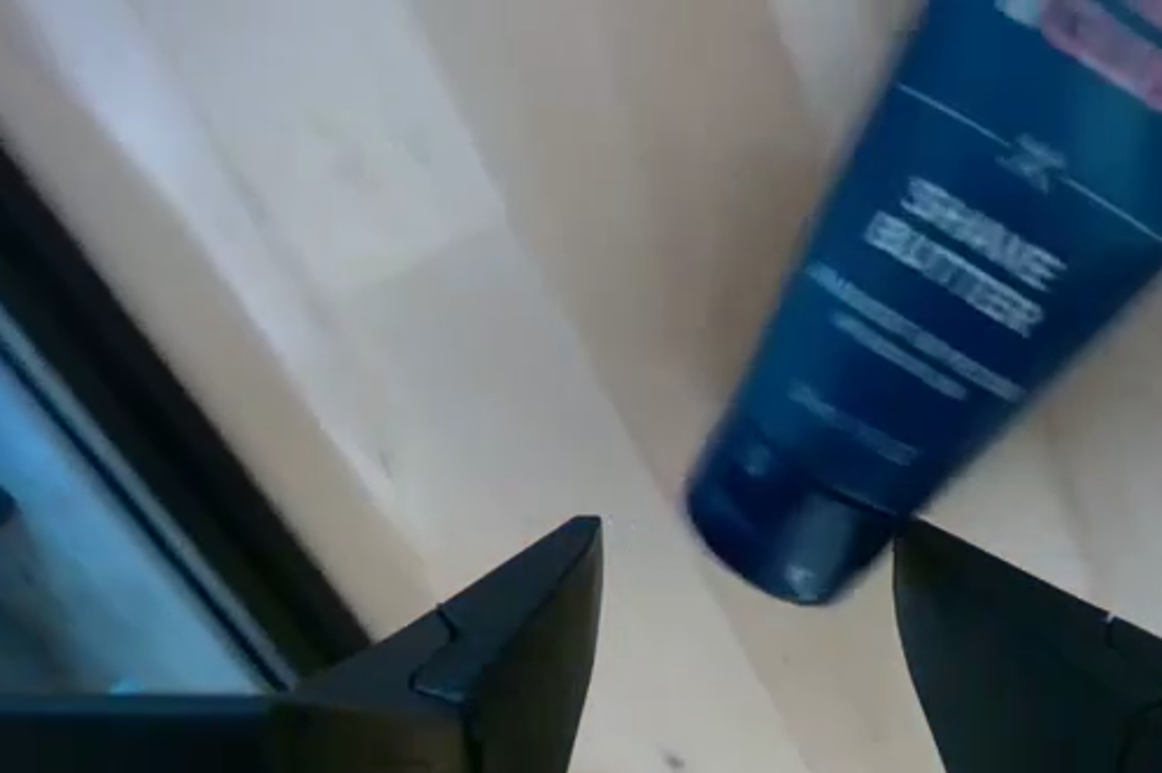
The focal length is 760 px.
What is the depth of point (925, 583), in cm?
9.3
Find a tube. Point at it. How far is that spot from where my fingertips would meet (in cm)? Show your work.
Where the fingertips would meet: at (745, 551), depth ≈ 11.0 cm
Tube: at (1083, 117), depth ≈ 6.5 cm
Ahead = object depth - fingertip depth = 6.5 - 11.0 = -4.5 cm
Right of the fingertips ≈ 2.5 cm
Down from the fingertips ≈ -4.5 cm
Total distance = √(ahead² + right² + down²) = √((-4.5)² + 2.5² + (-4.5)²) = 6.8 cm
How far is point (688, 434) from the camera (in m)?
0.122
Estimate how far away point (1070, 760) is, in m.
0.065
